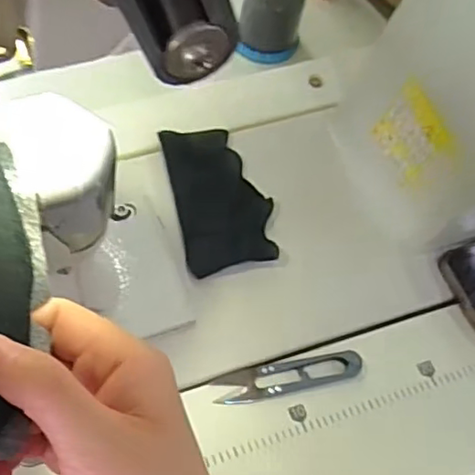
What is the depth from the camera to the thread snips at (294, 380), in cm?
40.8
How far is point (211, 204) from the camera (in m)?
0.436
